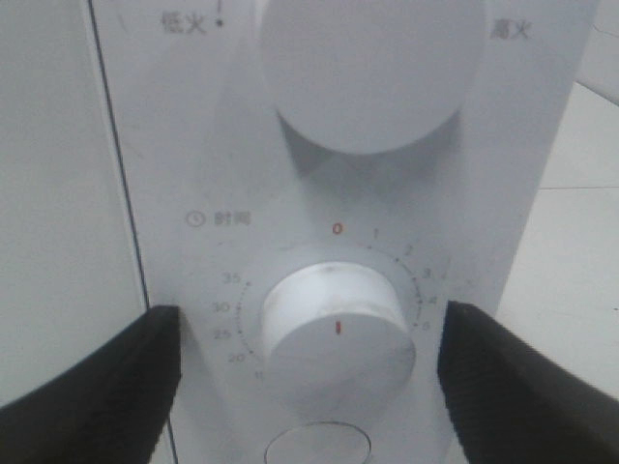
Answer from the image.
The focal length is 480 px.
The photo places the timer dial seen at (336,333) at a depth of 11 centimetres.
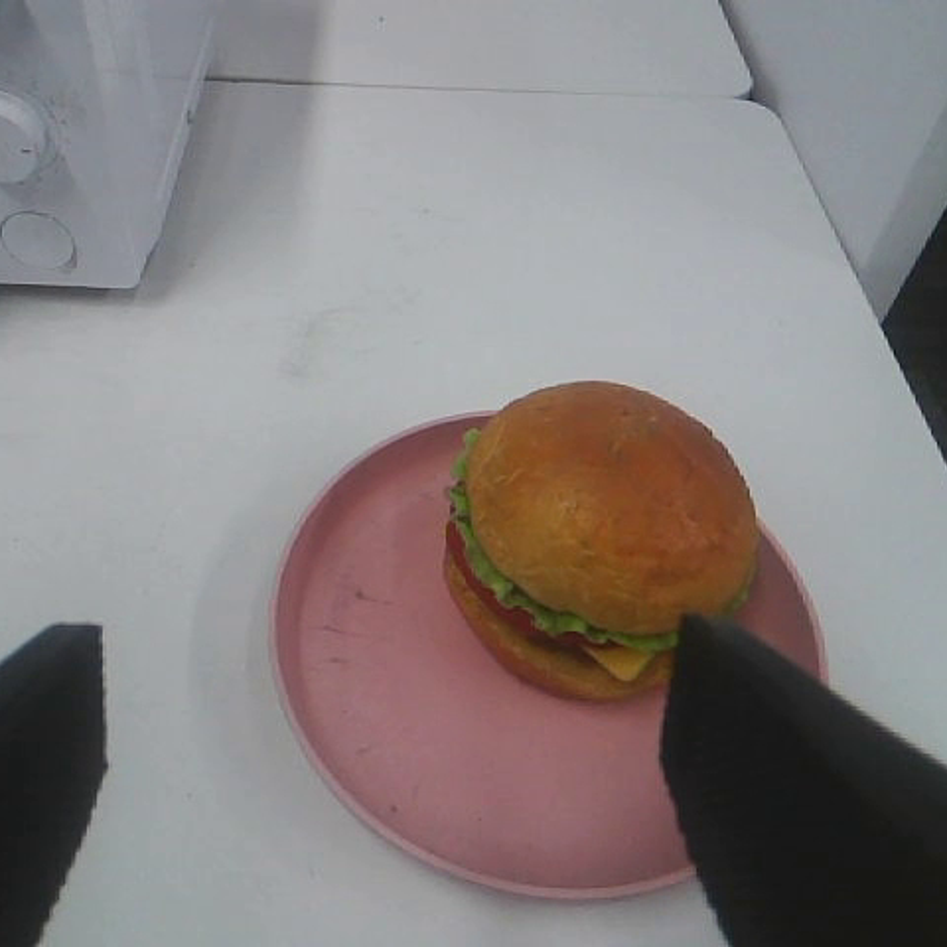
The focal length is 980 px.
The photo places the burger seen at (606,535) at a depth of 32 centimetres.
